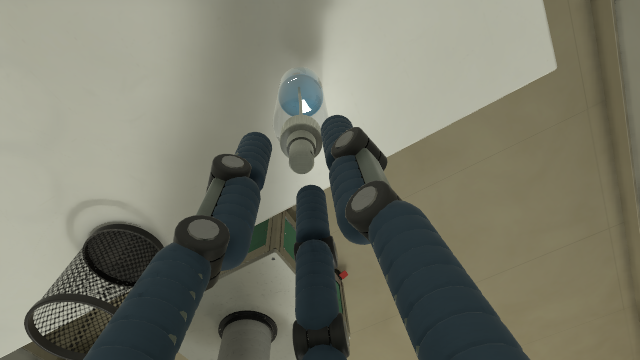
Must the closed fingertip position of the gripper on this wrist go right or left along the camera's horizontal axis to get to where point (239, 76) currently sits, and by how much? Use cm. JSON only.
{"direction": "left", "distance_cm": 5.8}

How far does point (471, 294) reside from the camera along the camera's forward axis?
6.0 centimetres

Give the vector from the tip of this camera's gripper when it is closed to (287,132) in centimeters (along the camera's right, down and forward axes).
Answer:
(-0.9, -2.1, 2.4)

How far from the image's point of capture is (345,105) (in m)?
0.305

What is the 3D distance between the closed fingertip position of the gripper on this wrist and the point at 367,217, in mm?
82

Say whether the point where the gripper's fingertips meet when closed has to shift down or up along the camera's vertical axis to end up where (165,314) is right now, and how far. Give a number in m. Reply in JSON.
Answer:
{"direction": "down", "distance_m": 0.033}

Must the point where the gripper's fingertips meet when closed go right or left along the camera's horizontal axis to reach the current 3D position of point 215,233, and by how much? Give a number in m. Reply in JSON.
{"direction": "left", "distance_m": 0.020}

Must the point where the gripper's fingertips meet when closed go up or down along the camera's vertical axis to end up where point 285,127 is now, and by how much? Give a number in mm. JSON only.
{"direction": "up", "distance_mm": 25}

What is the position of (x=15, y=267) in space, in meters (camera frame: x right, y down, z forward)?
(-0.329, 0.095, 0.377)

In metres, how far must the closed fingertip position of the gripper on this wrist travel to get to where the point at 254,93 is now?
0.153

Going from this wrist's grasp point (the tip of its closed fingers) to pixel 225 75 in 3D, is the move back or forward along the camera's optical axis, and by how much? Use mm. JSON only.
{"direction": "forward", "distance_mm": 120}

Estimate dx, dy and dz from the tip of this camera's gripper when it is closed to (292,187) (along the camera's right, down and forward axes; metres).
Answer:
(-0.018, 0.012, 0.177)

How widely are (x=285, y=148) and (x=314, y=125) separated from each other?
21mm

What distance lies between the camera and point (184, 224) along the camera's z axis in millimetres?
97

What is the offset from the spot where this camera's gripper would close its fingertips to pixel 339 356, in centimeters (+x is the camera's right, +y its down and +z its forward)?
(1.5, 6.2, -5.3)

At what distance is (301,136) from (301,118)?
0.055 feet

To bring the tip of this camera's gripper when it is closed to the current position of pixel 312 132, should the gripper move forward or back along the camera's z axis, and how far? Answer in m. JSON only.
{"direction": "forward", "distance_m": 0.025}

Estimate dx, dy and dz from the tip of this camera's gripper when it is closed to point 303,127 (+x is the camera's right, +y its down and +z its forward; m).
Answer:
(0.000, -0.024, 0.023)

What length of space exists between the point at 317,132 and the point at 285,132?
0.69 inches

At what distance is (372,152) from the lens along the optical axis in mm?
129
